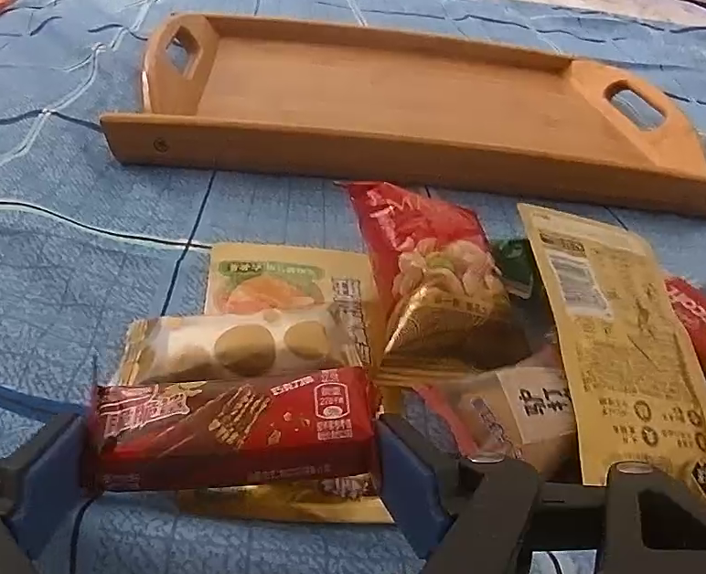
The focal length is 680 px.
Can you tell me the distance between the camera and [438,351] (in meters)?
0.209

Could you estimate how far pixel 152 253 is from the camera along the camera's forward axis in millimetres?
259

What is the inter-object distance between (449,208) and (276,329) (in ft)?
0.290

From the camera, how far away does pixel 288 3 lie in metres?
0.674

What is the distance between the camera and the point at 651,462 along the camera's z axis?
185mm

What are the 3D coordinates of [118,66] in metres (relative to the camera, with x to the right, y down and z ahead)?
(-0.158, -0.152, 0.432)

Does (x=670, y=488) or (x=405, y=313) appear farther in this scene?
(x=405, y=313)

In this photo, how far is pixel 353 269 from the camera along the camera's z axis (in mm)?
264

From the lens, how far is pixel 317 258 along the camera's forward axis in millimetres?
268

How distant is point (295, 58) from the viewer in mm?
491

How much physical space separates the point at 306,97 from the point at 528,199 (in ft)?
0.522

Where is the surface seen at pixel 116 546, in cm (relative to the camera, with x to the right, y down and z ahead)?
(-5.2, 6.0, 14.2)

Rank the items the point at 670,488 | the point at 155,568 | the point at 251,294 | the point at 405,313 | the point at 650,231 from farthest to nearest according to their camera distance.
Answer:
the point at 650,231 → the point at 251,294 → the point at 405,313 → the point at 155,568 → the point at 670,488

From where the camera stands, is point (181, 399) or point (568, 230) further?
point (568, 230)

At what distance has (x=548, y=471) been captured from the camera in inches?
7.18

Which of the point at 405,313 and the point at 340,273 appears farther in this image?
the point at 340,273

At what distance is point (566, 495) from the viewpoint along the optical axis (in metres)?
0.099

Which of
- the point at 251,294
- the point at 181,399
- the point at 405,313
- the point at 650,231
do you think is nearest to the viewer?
the point at 181,399

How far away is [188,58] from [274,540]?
1.274 feet

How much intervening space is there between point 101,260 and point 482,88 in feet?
1.121

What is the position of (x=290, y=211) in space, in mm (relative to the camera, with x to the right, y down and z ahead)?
(-28, -34, 307)

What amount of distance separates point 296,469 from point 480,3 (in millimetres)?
791

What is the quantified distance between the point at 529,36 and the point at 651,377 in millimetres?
596
